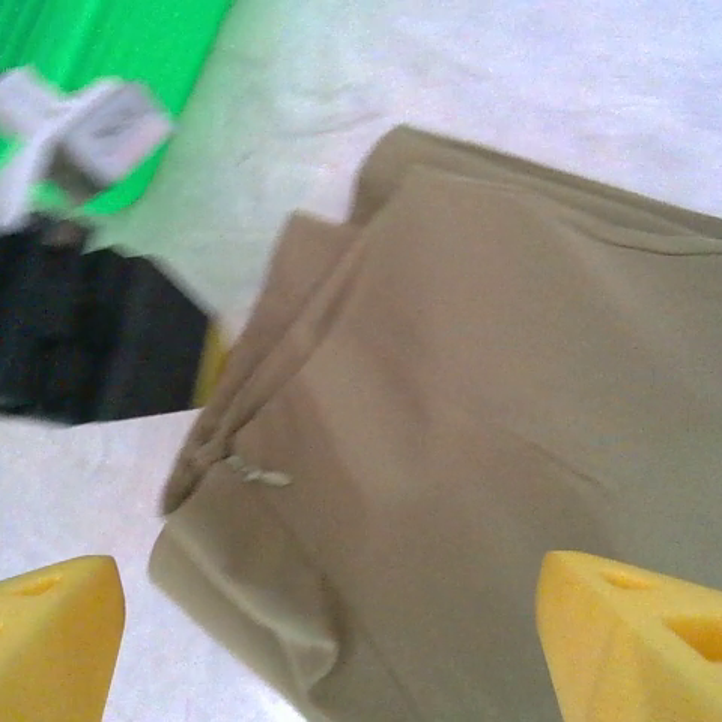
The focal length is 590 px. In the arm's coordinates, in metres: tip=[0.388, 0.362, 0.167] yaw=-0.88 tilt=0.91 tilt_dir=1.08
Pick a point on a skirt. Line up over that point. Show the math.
Skirt: at (521, 376)
Going straight down, the gripper lands at: (504, 584)
Error right in the picture ≈ 0.015 m
Error up in the picture ≈ 0.077 m
Picture right, in the arm's axes = (cos(yaw), sin(yaw)) = (cos(-0.88), sin(-0.88)) = (0.637, -0.771)
Picture up, in the arm's axes = (-sin(yaw), cos(yaw)) = (0.771, 0.637)
Move = error right · picture right + error up · picture up = 0.015 · (0.637, -0.771) + 0.077 · (0.771, 0.637) = (0.069, 0.037) m
Goal = tip + move = (0.388, 0.362) + (0.069, 0.037) = (0.457, 0.399) m
Length of the move = √(0.069² + 0.037²) = 0.078 m
Lined up already (within 0.02 m)? 0.078 ≥ 0.02, so no
